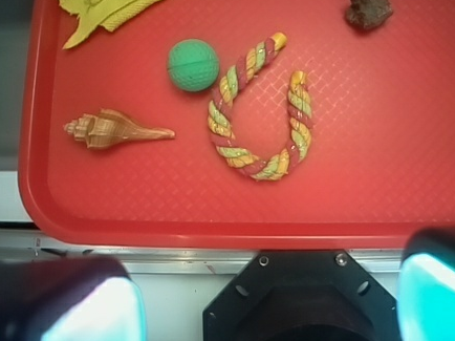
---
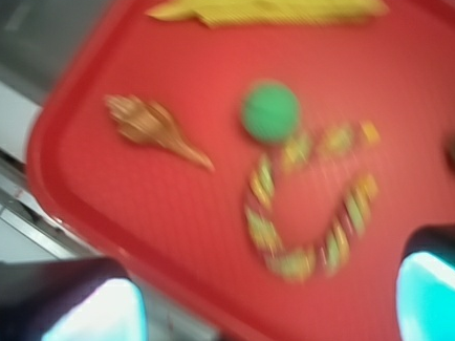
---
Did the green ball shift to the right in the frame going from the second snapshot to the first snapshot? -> no
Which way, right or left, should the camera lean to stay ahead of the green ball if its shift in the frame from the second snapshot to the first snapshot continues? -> left
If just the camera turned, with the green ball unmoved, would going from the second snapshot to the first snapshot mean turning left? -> no
